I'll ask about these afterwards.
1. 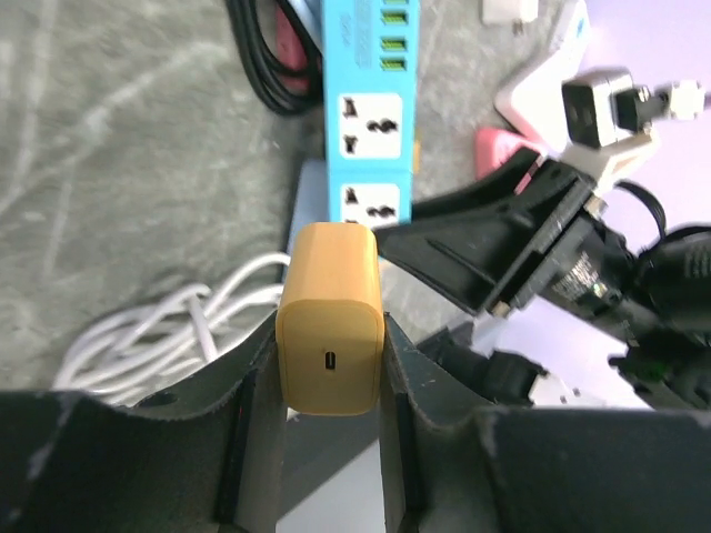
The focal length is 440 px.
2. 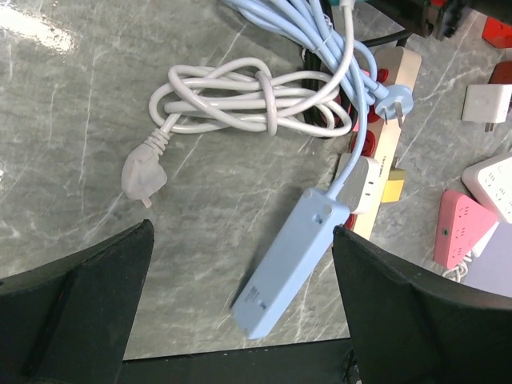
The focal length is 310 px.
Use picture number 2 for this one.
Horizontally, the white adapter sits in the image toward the right.
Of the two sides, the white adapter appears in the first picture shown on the right.
